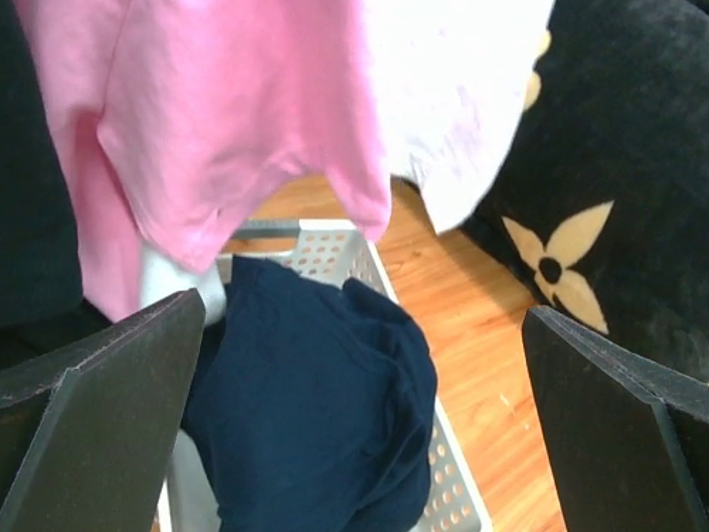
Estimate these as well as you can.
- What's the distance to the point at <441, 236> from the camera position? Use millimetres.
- The point at <441, 236> sits about 687mm away.
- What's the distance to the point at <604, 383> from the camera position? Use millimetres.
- The point at <604, 383> sits about 99mm away.
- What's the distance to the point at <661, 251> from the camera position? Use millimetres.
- The point at <661, 251> sits about 498mm away.
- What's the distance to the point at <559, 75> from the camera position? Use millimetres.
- The point at <559, 75> sits about 538mm away.
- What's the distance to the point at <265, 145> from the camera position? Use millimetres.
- The point at <265, 145> sits about 267mm away.
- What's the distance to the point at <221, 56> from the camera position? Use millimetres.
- The point at <221, 56> sits about 227mm away.
